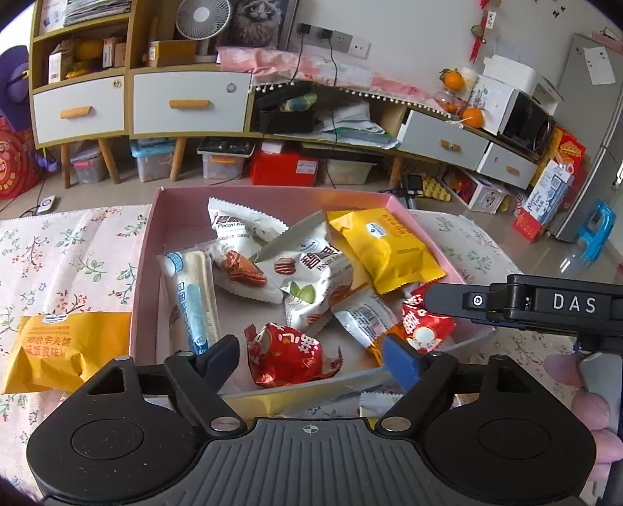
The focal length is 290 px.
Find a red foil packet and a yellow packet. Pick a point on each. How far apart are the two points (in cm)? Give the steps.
Red foil packet: at (286, 360), depth: about 16.2 cm
Yellow packet: at (384, 249), depth: about 24.5 cm
Offset in the image plane: about 10.3 cm
Depth offset = 24.5 - 16.2 = 8.3 cm
Total distance = sqrt(offset in the image plane^2 + depth offset^2) = sqrt(10.3^2 + 8.3^2) = 13.2 cm
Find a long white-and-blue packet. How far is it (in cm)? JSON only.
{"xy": [191, 304], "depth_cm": 16.5}
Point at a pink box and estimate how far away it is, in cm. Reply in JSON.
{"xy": [145, 273], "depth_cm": 16.8}
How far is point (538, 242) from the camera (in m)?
1.346
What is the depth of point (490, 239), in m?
0.413
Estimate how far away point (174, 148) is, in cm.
84.1
